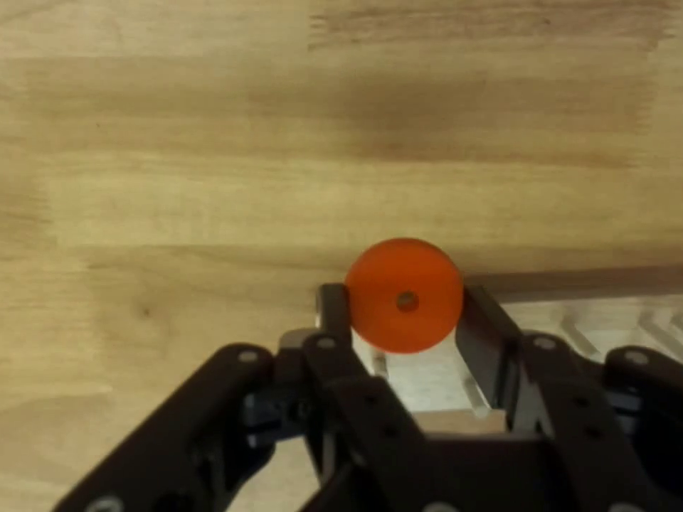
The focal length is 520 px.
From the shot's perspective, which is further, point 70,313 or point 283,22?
point 70,313

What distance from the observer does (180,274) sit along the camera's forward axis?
0.744 ft

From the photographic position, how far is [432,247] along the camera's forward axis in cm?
16.5

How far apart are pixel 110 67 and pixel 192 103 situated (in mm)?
33

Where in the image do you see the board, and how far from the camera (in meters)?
(425,390), 0.253 meters

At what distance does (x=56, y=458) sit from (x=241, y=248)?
0.152 m

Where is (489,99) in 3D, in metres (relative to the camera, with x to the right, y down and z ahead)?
(0.057, -0.061, 0.207)

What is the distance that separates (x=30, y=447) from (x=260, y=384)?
8.34 inches

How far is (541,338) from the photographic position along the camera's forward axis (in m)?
0.132

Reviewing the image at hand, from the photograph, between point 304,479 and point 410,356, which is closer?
point 410,356

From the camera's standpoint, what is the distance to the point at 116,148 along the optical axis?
0.207 m

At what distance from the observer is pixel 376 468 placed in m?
0.078

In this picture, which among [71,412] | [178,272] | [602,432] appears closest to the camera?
[602,432]

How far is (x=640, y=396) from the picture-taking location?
0.383 feet

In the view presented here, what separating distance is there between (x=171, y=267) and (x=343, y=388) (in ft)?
0.483

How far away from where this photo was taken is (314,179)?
8.46 inches

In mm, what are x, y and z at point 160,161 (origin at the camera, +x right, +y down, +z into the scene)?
(-74, -39, 209)

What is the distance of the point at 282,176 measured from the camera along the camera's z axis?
21.4 cm
